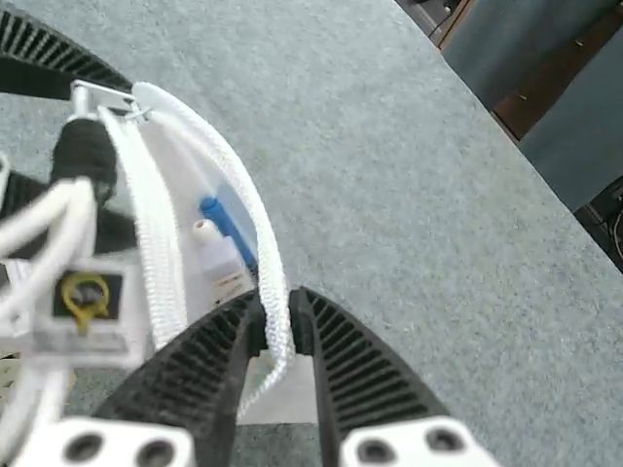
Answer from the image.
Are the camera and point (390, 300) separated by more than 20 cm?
Yep
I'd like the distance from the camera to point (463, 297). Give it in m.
0.419 m
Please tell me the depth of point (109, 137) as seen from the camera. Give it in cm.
16.4 cm
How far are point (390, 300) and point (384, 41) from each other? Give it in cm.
31.7 cm
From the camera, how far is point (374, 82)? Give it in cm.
50.1 cm
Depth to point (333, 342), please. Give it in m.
0.111 m
